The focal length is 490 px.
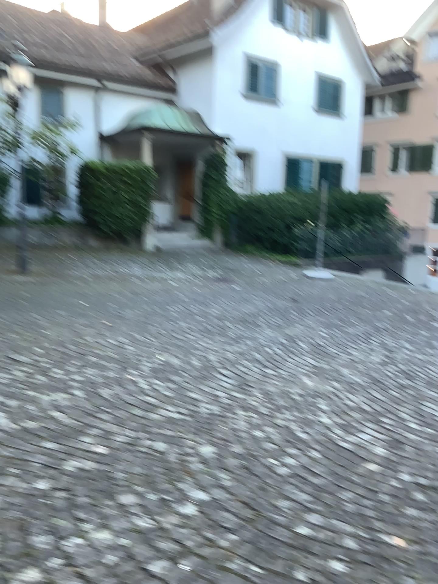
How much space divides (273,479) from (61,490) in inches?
41.3

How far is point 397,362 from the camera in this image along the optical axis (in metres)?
4.90

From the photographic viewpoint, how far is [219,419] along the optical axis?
3215 millimetres

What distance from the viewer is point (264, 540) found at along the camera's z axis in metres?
2.02

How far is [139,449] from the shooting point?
2.69 meters

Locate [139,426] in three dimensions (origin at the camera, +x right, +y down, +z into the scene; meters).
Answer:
(-0.49, 0.87, 2.99)

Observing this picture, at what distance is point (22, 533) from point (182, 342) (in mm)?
3122

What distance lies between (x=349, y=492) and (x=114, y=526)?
118cm

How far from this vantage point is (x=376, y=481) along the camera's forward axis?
2.60 meters

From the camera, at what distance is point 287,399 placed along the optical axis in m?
3.73

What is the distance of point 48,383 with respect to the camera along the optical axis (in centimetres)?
356

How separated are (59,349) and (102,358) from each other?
457 millimetres

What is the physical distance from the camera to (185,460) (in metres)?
2.62

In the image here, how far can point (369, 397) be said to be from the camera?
12.8ft

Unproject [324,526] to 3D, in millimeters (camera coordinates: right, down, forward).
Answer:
(469, 1069, 2152)

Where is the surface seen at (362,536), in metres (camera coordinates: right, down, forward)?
(0.63, 1.09, 2.11)

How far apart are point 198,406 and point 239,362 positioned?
1187mm

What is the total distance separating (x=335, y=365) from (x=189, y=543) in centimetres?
306
